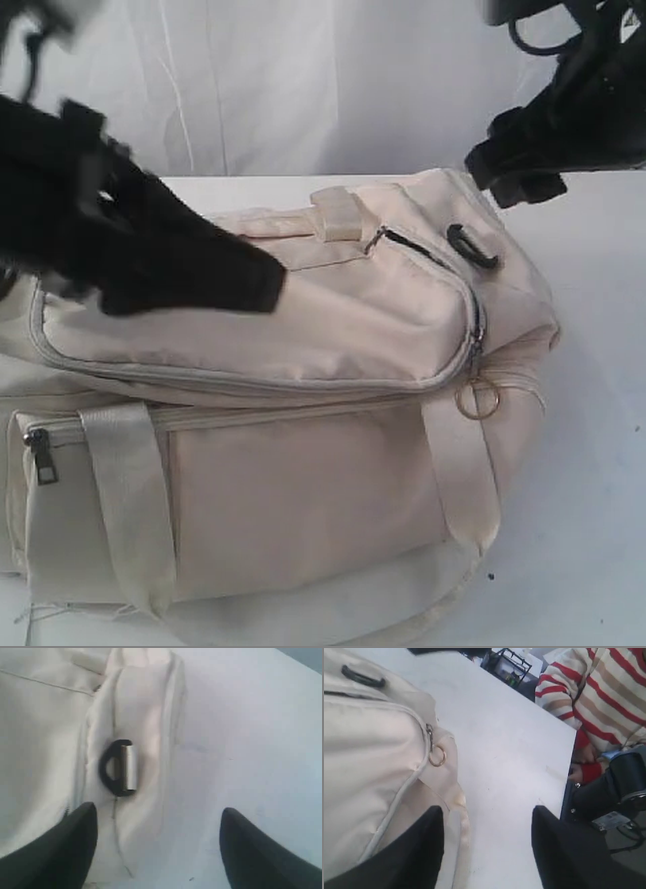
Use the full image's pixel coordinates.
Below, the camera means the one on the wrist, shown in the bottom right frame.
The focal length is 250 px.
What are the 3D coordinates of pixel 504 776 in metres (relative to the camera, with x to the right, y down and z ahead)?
(0.040, 0.038, 0.490)

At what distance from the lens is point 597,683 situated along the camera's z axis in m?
0.702

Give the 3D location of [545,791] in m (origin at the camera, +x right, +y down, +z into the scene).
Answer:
(0.126, 0.070, 0.506)

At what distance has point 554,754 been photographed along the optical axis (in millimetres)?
594

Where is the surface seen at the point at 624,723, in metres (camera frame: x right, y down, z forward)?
(0.395, -0.096, 0.707)

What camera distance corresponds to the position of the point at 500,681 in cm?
71.6

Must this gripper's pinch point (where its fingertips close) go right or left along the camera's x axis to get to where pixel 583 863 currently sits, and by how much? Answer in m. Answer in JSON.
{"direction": "right", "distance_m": 0.027}

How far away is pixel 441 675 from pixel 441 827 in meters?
0.576

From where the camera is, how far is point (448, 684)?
615 millimetres

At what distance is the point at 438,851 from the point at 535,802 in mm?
392

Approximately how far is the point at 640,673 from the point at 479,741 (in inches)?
17.59

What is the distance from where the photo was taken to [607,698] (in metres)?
0.696

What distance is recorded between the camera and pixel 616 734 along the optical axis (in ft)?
2.403

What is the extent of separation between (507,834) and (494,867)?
0.060 m

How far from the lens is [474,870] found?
355 mm

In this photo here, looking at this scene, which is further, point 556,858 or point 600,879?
point 556,858

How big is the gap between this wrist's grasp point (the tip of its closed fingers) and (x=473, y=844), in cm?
27.8

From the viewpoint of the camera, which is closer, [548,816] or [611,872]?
[611,872]

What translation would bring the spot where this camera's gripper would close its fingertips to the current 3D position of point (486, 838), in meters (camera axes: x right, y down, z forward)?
(0.002, 0.097, 0.273)

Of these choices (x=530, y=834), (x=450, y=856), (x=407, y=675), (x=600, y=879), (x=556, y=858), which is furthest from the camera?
(x=407, y=675)

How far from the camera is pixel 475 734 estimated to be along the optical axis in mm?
537

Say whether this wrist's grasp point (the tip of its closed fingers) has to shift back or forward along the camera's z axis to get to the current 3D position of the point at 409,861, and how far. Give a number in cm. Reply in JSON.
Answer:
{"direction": "back", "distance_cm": 4.7}

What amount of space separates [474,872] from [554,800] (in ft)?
0.739

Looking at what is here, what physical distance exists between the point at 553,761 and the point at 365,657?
19.13 inches

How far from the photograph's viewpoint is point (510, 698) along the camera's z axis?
678mm

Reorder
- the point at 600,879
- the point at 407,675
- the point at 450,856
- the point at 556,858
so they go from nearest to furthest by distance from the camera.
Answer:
the point at 600,879 < the point at 556,858 < the point at 450,856 < the point at 407,675

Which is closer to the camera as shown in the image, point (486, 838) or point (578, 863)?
point (578, 863)
